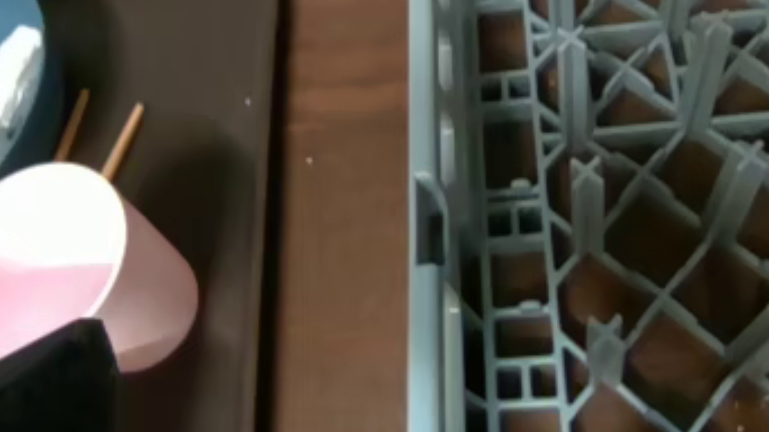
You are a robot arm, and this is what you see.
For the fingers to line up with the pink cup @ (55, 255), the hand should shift 16.1 cm to the left.
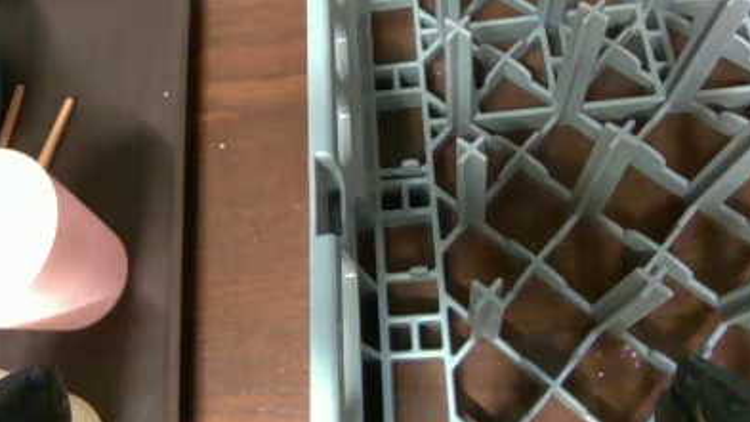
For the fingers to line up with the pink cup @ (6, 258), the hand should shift 14.2 cm to the left.
